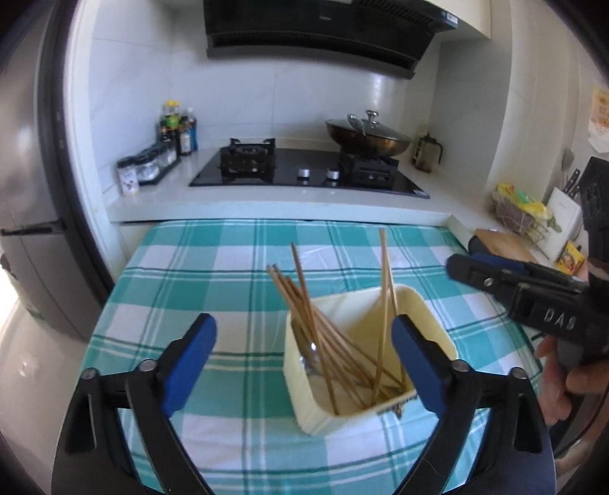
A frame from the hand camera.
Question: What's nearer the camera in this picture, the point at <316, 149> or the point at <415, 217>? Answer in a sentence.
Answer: The point at <415, 217> is closer.

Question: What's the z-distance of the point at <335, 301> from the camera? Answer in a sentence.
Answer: Its depth is about 25.0 centimetres.

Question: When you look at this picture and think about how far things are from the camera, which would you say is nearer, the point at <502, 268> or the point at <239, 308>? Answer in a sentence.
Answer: The nearer one is the point at <502, 268>.

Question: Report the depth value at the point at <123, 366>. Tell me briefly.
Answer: Roughly 24.6 centimetres.

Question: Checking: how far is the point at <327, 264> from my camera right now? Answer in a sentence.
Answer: It's about 47.6 centimetres away.

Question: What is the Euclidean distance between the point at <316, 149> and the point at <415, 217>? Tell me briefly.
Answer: Estimated: 61.8 centimetres.

